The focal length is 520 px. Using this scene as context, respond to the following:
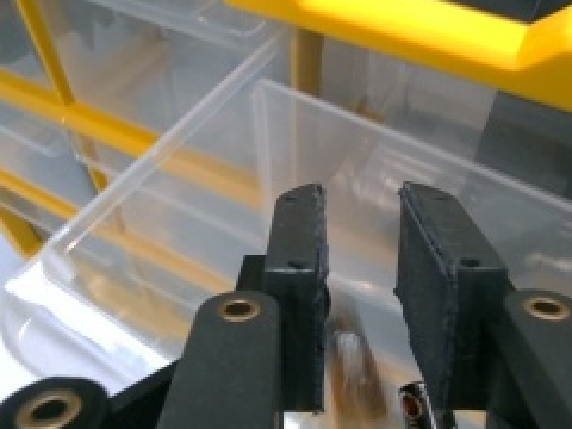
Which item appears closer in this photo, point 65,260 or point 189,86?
point 65,260

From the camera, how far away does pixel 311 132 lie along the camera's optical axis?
134 millimetres

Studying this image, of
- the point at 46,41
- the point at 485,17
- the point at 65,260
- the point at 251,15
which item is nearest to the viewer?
the point at 65,260

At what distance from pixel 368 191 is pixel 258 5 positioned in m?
0.057

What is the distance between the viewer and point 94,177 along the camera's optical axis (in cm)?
28.0

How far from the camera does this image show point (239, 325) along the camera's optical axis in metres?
0.067

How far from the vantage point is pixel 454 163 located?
0.099 m

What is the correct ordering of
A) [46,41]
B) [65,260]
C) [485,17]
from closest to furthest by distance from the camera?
[65,260] < [485,17] < [46,41]

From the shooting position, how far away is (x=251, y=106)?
5.38 inches

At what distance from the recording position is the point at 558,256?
116mm

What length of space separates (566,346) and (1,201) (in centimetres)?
38.2

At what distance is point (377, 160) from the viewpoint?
12.5cm

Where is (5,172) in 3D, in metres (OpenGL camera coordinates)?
(-0.181, 0.028, -0.347)

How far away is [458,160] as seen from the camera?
9.9cm

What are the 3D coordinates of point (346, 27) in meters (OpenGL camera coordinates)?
(0.015, 0.046, -0.124)

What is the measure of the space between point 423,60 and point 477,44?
13 mm

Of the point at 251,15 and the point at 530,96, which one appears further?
the point at 251,15

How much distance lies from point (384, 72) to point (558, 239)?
6.5 cm

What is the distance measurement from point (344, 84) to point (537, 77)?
61 millimetres

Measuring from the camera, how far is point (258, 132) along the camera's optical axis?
0.472ft

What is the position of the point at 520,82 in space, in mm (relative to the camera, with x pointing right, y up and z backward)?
(52, 29, -111)

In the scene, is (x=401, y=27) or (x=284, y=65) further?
(x=284, y=65)

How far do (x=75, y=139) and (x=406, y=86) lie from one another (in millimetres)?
173
